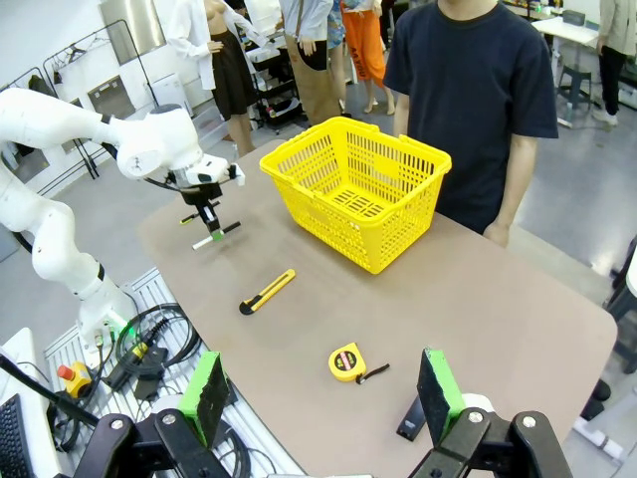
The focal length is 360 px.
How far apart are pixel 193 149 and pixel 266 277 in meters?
0.32

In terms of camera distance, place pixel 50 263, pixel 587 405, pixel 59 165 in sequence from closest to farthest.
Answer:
pixel 50 263 < pixel 587 405 < pixel 59 165

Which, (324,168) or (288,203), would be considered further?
(324,168)

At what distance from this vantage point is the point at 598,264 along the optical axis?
1660 mm

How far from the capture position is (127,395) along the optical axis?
0.79 metres

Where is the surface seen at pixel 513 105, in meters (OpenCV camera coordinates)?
(0.418, -0.311, 0.656)

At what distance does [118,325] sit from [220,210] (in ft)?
1.46

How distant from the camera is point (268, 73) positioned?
3143 mm

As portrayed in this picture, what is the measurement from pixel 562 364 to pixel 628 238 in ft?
6.51

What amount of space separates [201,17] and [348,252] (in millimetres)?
2002

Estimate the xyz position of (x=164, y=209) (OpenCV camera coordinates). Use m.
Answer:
(-0.487, -0.128, 1.072)

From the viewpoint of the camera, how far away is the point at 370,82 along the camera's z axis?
3069mm

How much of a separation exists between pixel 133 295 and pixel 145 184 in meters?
2.43

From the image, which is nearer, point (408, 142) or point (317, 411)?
point (317, 411)

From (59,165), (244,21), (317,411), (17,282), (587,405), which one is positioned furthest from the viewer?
(59,165)

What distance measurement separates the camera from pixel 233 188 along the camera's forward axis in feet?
3.52

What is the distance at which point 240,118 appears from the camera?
2461 mm

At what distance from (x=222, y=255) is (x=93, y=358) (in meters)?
0.50

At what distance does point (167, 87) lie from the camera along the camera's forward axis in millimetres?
3684

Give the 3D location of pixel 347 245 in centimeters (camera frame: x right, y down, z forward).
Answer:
(5.9, -0.9, 72.8)

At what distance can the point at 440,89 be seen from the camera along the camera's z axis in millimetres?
725

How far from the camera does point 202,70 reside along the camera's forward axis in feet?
6.83
